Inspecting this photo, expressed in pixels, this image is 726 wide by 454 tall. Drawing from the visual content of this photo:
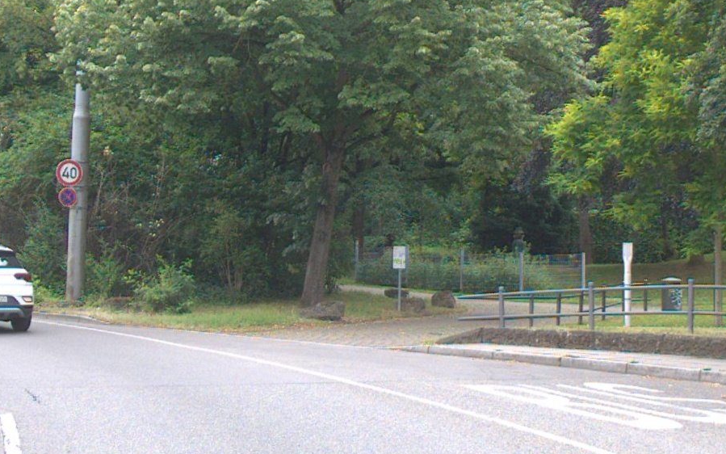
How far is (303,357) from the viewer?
61.4 ft

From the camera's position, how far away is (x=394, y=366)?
17316 millimetres

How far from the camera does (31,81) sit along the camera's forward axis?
1658 inches

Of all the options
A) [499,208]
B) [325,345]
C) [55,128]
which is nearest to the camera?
[325,345]

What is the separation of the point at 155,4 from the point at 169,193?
835cm

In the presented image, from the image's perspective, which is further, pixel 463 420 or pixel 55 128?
pixel 55 128

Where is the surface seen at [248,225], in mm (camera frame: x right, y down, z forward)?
(-2908, -34, 32925)

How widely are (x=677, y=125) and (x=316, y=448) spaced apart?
14555 mm

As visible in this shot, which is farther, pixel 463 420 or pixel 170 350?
pixel 170 350

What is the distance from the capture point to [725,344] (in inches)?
679

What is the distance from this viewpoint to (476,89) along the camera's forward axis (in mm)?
27971

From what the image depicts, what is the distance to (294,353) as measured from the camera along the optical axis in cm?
1948

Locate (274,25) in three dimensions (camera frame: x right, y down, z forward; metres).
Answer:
(-1.87, -4.08, 27.70)

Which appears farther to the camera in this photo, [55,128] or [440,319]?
[55,128]

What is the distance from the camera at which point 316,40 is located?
27387 millimetres

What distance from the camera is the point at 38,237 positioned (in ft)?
106

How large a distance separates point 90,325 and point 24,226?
266 inches

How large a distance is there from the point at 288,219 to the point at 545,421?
2024 centimetres

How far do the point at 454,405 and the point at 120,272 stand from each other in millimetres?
19527

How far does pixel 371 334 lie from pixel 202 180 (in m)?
12.9

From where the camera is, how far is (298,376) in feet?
52.4

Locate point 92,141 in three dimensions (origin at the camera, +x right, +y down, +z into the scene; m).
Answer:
(-6.33, -1.89, 30.50)

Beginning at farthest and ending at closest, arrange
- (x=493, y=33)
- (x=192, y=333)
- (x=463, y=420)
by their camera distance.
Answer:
(x=493, y=33) > (x=192, y=333) > (x=463, y=420)
